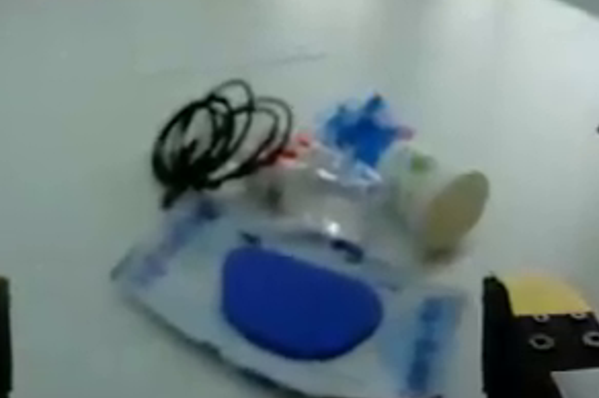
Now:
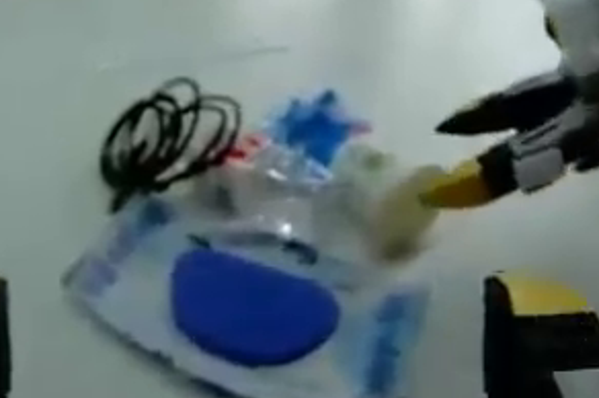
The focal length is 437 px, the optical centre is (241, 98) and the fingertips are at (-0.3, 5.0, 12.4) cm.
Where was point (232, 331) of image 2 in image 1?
[280, 325]
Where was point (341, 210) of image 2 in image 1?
[387, 211]
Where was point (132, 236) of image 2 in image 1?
[182, 232]
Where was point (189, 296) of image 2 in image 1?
[238, 291]
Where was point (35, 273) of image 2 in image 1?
[80, 269]
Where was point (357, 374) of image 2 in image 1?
[399, 370]
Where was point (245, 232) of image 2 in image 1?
[293, 231]
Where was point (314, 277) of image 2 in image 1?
[360, 276]
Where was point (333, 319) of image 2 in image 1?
[377, 316]
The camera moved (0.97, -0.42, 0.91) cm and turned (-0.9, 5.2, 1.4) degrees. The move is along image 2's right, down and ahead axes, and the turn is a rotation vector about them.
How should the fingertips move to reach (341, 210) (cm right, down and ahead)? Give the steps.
Same point in image 1: (387, 211)
Lens distortion: too large to triangulate
Depth by eye ≈ 32.7 cm
Right of the camera ≈ 7.8 cm
Down from the camera ≈ 8.7 cm
Offset = (right, down, depth) - fingertips = (7.8, 8.7, 32.7) - (-0.3, 5.0, 12.4) = (8.1, 3.7, 20.3) cm
Between the fingers? no
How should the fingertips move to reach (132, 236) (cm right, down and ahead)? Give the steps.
Same point in image 1: (182, 232)
Lens distortion: too large to triangulate
Depth by eye ≈ 27.5 cm
Right of the camera ≈ -7.3 cm
Down from the camera ≈ 9.3 cm
Offset = (right, down, depth) - fingertips = (-7.3, 9.3, 27.5) - (-0.3, 5.0, 12.4) = (-7.0, 4.3, 15.1) cm
Between the fingers? no
